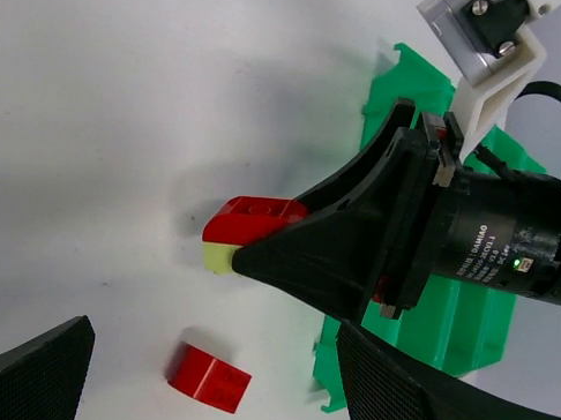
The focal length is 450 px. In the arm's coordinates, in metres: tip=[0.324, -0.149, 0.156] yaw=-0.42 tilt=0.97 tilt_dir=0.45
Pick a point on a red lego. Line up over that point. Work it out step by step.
Red lego: at (207, 379)
Going straight down, the gripper lands at: (46, 264)
Error right in the picture ≈ 0.094 m
Error up in the picture ≈ -0.088 m
Picture right, in the arm's axes = (cos(yaw), sin(yaw)) = (cos(-0.42), sin(-0.42)) = (0.913, -0.408)
Picture up, in the arm's axes = (-sin(yaw), cos(yaw)) = (0.408, 0.913)
Move = error right · picture right + error up · picture up = 0.094 · (0.913, -0.408) + (-0.088) · (0.408, 0.913) = (0.050, -0.119) m
Goal = tip + move = (0.324, -0.149) + (0.050, -0.119) = (0.374, -0.268) m
Length of the move = √(0.050² + (-0.119)²) = 0.129 m
Lined up before the move (within 0.02 m)? 0.129 ≥ 0.02, so no
